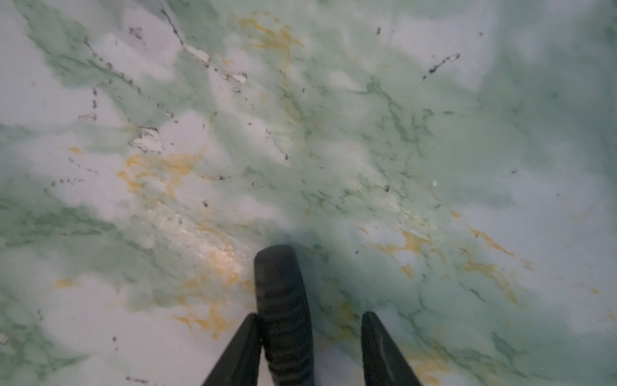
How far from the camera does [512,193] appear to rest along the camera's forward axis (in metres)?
0.101

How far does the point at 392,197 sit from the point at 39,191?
0.453 feet

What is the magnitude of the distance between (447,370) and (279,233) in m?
0.086

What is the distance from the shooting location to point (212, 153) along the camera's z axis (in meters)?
0.099

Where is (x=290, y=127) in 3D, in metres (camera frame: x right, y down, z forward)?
(-0.007, -0.023, 0.097)

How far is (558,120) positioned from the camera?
0.097 m

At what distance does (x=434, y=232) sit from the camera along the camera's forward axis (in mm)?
103

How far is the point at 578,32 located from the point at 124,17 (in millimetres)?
167

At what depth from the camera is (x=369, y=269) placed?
10.5 centimetres

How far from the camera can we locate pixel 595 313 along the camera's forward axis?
4.22 inches

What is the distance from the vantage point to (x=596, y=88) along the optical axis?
9.6 cm

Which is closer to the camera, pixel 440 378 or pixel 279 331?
pixel 279 331

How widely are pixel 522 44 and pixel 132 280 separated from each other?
6.76 inches

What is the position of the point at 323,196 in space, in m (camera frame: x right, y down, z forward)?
(0.006, 0.001, 0.101)

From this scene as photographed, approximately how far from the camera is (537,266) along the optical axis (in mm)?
105

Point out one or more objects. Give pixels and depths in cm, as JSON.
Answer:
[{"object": "screwdriver", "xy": [281, 315], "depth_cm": 9.0}]
